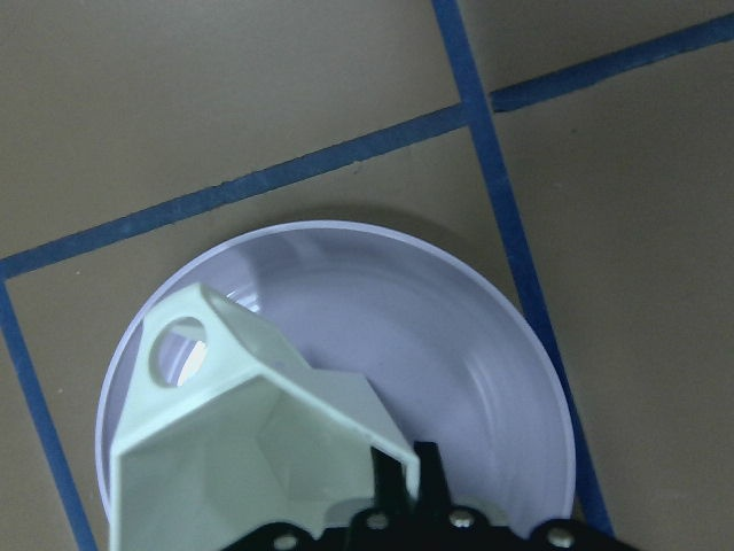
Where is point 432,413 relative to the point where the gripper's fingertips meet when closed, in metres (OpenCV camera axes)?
(0.015, 0.002, 0.071)

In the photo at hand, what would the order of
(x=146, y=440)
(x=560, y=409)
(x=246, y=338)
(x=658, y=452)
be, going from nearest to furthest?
(x=146, y=440)
(x=246, y=338)
(x=560, y=409)
(x=658, y=452)

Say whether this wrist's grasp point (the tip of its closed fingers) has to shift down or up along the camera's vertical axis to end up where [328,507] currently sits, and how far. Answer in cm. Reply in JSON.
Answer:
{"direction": "down", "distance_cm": 3.5}

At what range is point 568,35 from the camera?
0.219 metres

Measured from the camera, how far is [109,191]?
244 millimetres

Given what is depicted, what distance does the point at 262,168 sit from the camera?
0.236 metres

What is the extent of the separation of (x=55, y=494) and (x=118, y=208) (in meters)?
0.145

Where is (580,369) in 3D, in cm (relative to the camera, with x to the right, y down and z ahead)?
(9.0, 4.1, 23.0)

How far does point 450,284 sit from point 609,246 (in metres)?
0.072

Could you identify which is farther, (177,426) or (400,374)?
(400,374)

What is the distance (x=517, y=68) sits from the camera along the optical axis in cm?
22.2

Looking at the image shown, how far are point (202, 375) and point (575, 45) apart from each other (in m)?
0.193

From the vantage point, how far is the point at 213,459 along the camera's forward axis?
0.627 ft

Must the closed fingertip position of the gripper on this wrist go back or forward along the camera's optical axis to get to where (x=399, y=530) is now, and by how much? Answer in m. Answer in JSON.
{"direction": "back", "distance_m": 0.051}

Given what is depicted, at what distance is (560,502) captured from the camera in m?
0.213

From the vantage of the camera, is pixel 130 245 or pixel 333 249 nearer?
pixel 333 249

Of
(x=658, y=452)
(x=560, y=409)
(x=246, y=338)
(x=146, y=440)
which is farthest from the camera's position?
(x=658, y=452)

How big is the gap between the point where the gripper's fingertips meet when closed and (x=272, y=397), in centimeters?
6.4

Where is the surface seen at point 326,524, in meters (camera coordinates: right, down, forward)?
(-0.018, 0.096, 0.205)

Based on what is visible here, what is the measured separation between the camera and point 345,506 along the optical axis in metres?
0.210

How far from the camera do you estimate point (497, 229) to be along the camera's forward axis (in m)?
0.228

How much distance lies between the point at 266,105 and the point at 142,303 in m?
0.108

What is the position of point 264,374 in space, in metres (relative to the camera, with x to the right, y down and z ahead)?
(-0.030, 0.028, 0.149)

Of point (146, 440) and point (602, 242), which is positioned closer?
point (146, 440)

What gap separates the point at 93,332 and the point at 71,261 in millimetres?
35

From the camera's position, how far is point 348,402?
0.551 feet

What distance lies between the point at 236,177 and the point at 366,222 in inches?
2.43
